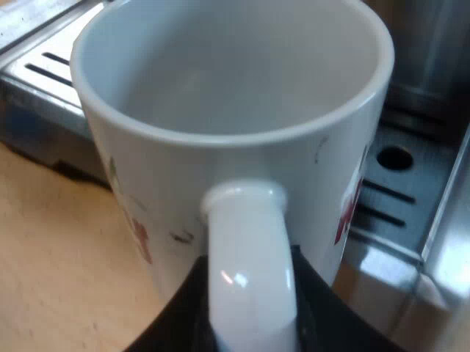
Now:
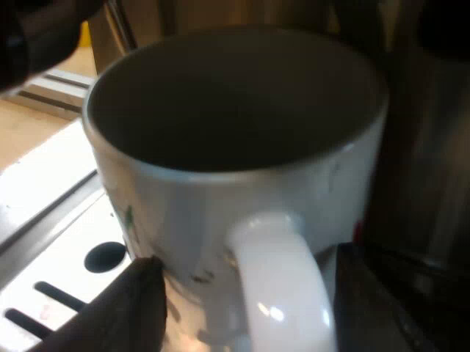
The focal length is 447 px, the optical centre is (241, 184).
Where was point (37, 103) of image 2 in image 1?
out of view
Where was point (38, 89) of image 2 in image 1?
out of view
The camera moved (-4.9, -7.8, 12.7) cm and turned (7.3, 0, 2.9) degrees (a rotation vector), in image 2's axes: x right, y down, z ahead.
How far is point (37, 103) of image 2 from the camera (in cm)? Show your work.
Same point in image 1: out of view, so can't triangulate
Depth by eye ≈ 42.2 cm
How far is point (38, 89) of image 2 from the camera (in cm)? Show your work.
Same point in image 1: out of view, so can't triangulate
Depth by eye ≈ 41.4 cm
